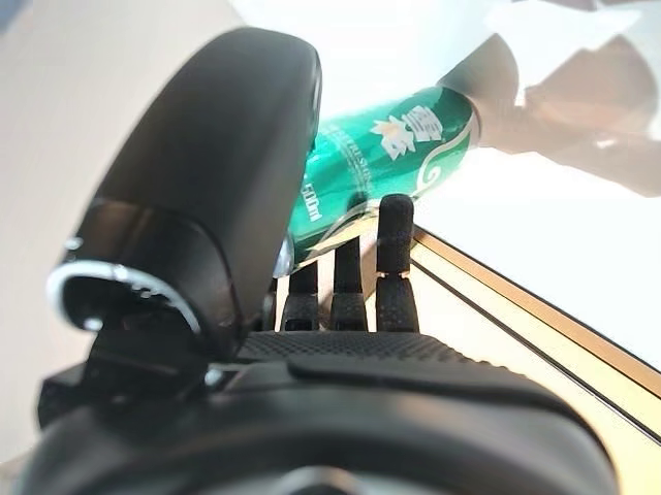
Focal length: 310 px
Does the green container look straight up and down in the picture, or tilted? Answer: It looks tilted in the picture.
Tell me the distance between point x=447, y=276 and point x=381, y=186. [centimeters] Answer: about 49.2 cm
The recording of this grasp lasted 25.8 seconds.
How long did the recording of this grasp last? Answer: The recording lasted 25.8 seconds.
what's the real distance the green can at x=383, y=165 to point x=389, y=212
[centimeters] Answer: about 2.1 cm
Find the distance between the green can at x=383, y=165 and the camera. [centimeters] Answer: about 13.7 cm
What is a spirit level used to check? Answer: A spirit level is used to check whether a surface is perfectly horizontal or vertical.
Need the closer of point x=440, y=140 and point x=447, y=276 to the camera. Answer: point x=440, y=140
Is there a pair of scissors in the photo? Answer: No, there are no scissors in view.
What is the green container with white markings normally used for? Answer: It is normally used to hold a drink.
